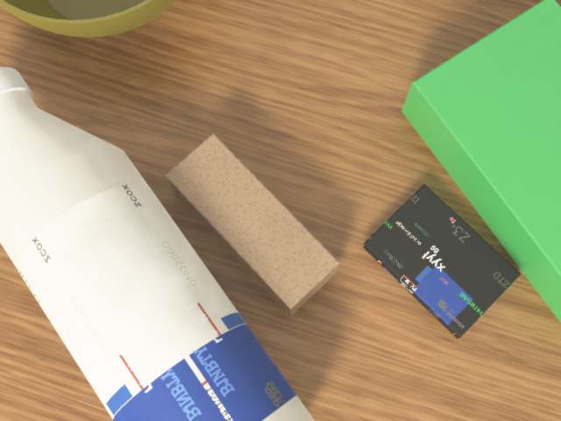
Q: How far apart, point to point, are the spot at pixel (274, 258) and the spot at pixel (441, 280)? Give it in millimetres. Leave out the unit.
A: 83
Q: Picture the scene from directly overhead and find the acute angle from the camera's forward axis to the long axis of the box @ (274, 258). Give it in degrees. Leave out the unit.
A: 40
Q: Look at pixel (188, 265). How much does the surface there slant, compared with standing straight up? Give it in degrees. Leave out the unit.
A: 33
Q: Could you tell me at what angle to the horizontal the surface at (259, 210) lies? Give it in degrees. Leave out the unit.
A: 0
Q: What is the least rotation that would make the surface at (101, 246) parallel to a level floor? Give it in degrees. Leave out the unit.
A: 9
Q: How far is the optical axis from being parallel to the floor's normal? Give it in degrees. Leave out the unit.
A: 15
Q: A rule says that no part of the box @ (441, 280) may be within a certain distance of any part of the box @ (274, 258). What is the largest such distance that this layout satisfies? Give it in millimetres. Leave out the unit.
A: 19
